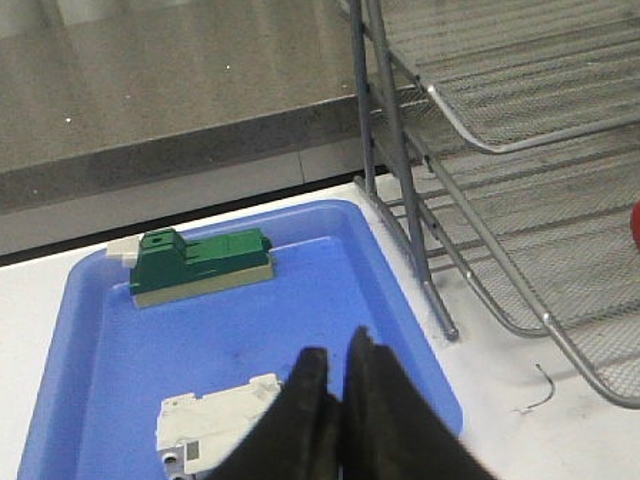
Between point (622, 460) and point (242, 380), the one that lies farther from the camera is point (242, 380).
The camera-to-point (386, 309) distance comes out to 507 mm.
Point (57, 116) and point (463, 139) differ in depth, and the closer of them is point (463, 139).
